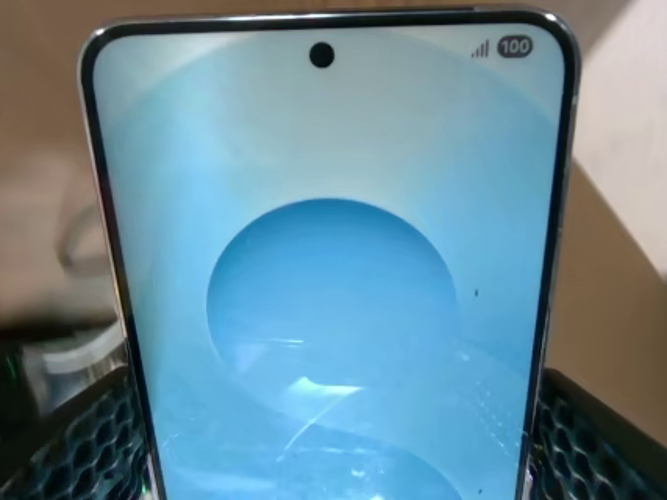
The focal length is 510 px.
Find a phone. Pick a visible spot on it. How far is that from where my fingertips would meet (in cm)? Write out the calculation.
Where the fingertips would meet: at (325, 399), depth ≈ 9.5 cm
Phone: at (331, 147), depth ≈ 7.3 cm
Ahead = object depth - fingertip depth = 7.3 - 9.5 = -2.2 cm
Right of the fingertips ≈ 0.1 cm
Down from the fingertips ≈ -4.4 cm
Straight-line distance = √(ahead² + right² + down²) = √((-2.2)² + 0.1² + (-4.4)²) = 4.9 cm
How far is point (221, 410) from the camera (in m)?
0.087
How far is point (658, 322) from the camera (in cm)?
85.9
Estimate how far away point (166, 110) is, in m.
0.072
